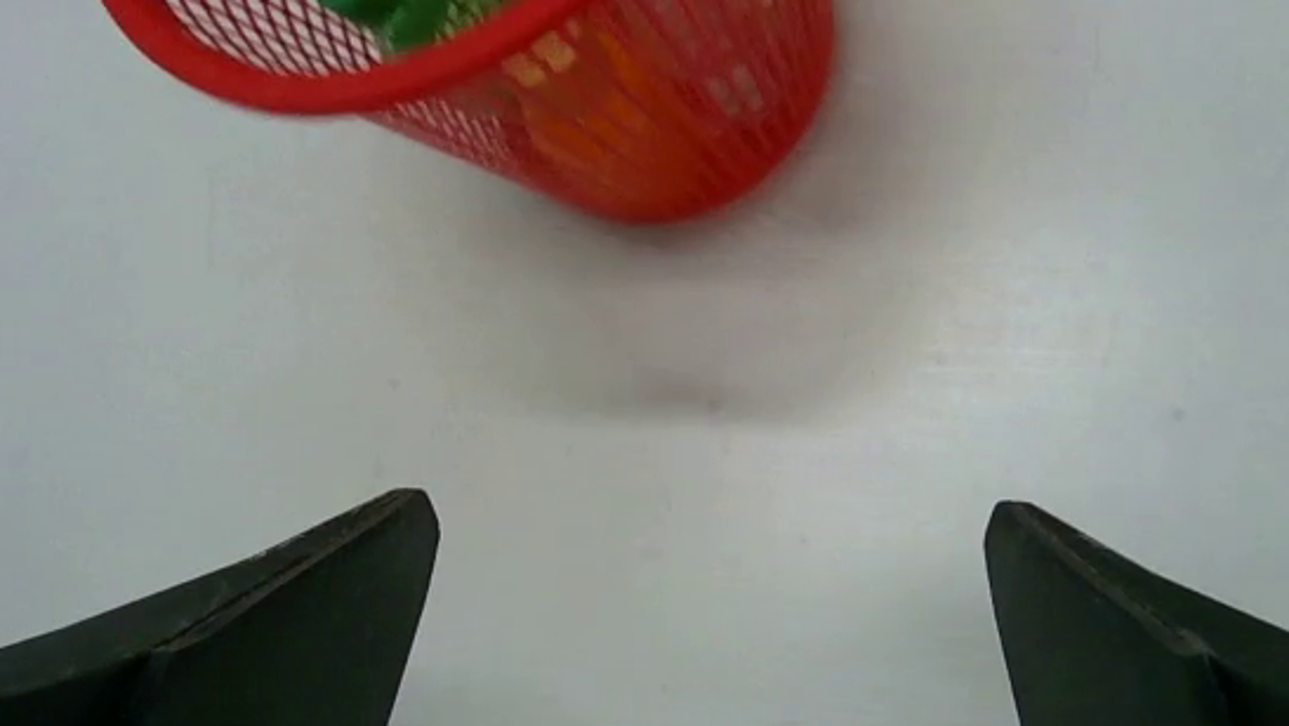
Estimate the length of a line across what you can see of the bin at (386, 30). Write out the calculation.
Physical size ≈ 27.1 cm
Edges: (126, 30), (833, 30)
Apparent size = 833 - 126 = 707 px
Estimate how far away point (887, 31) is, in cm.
44.6
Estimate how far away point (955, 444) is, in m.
0.41
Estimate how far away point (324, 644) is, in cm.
11.2
